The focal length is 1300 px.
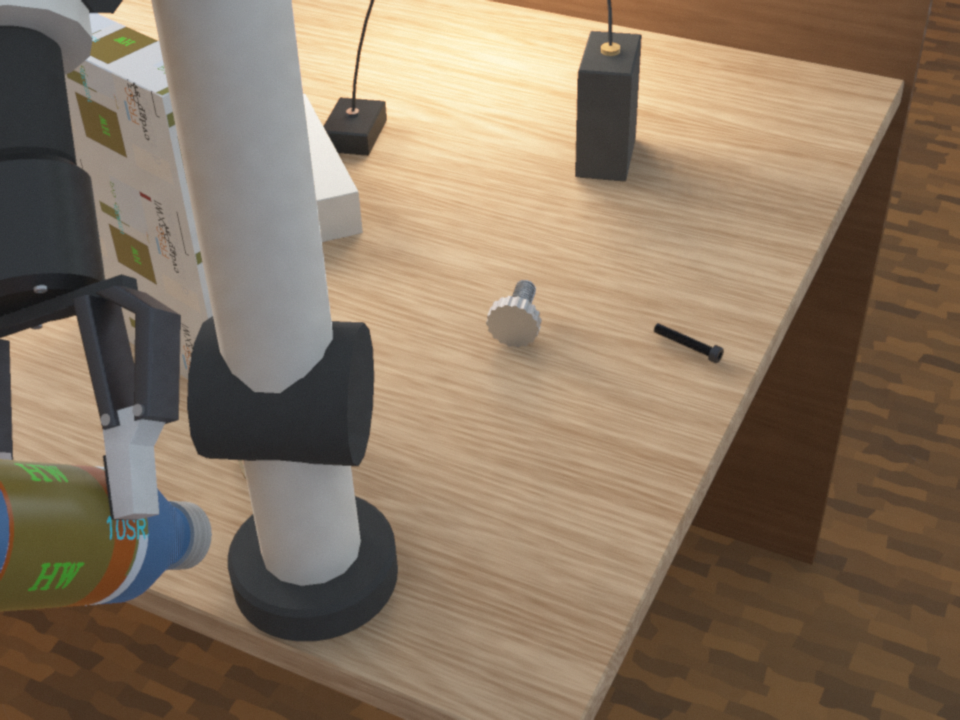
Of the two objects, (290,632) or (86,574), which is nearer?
(86,574)

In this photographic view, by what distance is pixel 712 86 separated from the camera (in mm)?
1522

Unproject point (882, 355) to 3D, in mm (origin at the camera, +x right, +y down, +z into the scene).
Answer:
(759, -8, 2453)

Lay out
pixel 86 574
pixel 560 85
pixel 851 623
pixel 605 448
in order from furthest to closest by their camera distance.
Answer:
pixel 851 623 → pixel 560 85 → pixel 605 448 → pixel 86 574

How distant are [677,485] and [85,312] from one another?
624 mm

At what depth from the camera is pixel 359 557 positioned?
3.082ft

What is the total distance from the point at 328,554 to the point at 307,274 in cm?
23.5

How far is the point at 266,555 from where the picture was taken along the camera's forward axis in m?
0.920

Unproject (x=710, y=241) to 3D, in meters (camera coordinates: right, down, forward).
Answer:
(0.228, -0.117, 1.286)

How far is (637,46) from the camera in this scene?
4.378 feet

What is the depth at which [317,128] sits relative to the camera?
4.510ft

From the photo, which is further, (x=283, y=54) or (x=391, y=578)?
(x=391, y=578)

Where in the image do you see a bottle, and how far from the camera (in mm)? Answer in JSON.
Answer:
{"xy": [83, 539], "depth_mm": 476}

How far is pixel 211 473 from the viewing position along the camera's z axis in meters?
1.058

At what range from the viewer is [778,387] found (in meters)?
1.883

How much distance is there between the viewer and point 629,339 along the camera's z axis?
117.4 centimetres

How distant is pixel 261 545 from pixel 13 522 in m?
0.482

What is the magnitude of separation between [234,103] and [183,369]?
50.4 centimetres
